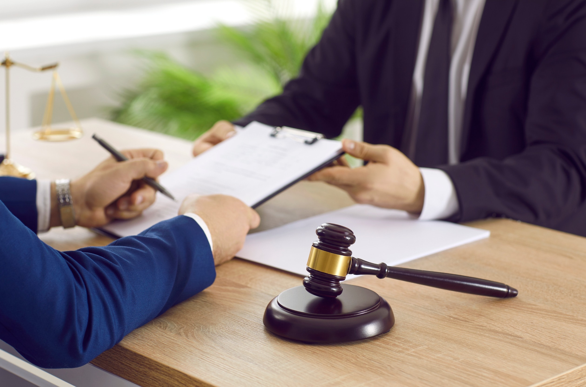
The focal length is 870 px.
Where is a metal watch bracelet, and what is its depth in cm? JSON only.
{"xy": [65, 203], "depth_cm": 102.5}
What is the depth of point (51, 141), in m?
1.389
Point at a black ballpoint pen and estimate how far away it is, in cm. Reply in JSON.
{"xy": [125, 159], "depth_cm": 108.6}
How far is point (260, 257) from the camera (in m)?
0.945
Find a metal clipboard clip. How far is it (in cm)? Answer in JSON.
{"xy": [296, 135], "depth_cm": 109.8}
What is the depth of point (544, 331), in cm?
80.7
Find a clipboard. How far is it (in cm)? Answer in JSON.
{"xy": [241, 171], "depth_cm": 106.5}
